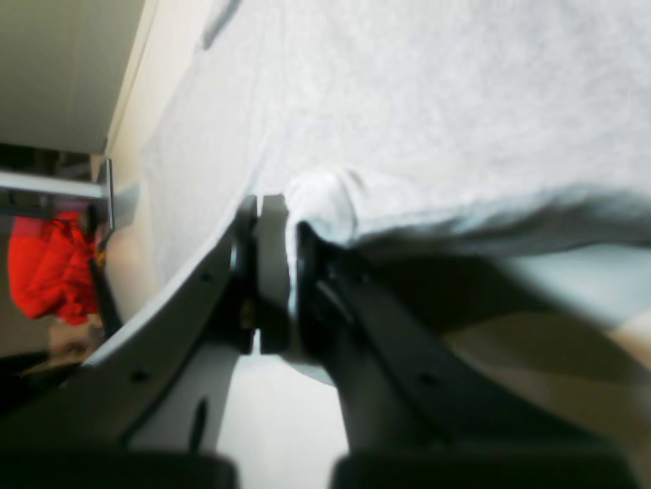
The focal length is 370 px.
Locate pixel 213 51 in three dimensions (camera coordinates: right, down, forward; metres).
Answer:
(-0.129, -0.222, 0.416)

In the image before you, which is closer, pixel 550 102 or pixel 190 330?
pixel 190 330

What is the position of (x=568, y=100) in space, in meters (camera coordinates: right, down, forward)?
(0.098, -0.058, 0.162)

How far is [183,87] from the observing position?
0.495m

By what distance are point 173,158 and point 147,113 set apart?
0.630ft

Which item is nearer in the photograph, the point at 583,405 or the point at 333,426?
the point at 583,405

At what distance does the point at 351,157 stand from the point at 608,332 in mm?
164

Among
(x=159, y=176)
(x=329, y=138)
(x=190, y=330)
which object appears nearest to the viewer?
(x=190, y=330)

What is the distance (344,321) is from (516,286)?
12.9cm

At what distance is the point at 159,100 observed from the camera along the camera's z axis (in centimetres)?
58.9

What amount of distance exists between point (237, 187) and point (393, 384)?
34.8 cm

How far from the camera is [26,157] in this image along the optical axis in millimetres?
964

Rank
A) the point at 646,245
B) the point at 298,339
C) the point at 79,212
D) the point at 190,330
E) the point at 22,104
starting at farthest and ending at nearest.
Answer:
the point at 79,212
the point at 22,104
the point at 646,245
the point at 298,339
the point at 190,330

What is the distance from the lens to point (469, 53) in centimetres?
19.2

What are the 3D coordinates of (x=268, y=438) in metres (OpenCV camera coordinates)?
(-0.055, 0.185, 0.351)

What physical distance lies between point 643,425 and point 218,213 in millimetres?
378

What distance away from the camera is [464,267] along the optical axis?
18.1 centimetres

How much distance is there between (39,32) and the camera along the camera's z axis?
2.170ft

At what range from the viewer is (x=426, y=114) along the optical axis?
0.212m

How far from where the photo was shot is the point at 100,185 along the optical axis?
1037 millimetres

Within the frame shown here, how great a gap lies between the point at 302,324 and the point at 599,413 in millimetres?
136

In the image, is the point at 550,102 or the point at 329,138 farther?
the point at 329,138

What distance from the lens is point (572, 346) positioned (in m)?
0.164
